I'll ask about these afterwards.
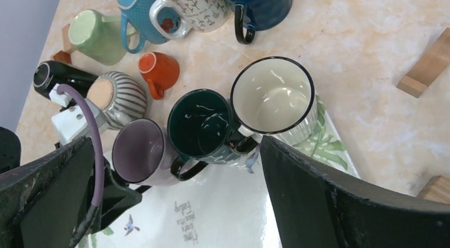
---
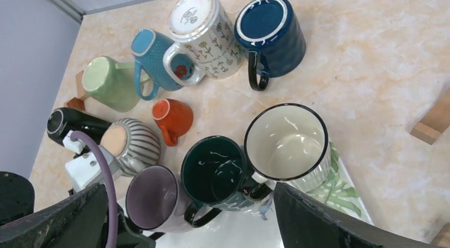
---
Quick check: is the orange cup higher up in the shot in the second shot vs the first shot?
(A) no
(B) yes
(A) no
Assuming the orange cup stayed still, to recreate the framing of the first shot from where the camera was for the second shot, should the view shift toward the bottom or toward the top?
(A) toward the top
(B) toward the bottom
(B) toward the bottom
